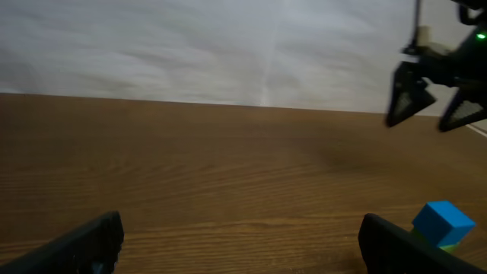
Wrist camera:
Q1. The blue cube at (443, 223), relative to the gripper: left side or right side?
A1. Right

Q2. How far back from the lens is the blue cube at (443, 223)? Measure in centimeters.
A2. About 23 centimeters

